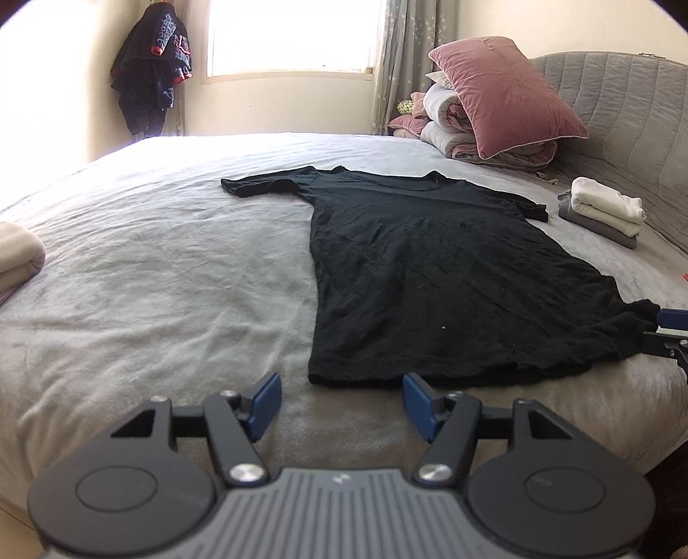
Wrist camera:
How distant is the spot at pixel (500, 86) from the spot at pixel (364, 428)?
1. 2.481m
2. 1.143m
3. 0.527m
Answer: 2. 1.143m
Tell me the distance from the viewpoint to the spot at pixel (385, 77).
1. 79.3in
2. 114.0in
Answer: 1. 79.3in
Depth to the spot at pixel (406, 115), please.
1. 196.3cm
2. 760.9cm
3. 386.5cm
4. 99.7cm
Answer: 1. 196.3cm
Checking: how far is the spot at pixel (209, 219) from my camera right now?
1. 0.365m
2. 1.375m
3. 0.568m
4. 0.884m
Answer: 1. 0.365m
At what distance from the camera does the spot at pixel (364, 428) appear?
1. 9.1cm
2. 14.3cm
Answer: 2. 14.3cm
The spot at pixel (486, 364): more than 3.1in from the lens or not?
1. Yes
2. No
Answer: 1. Yes
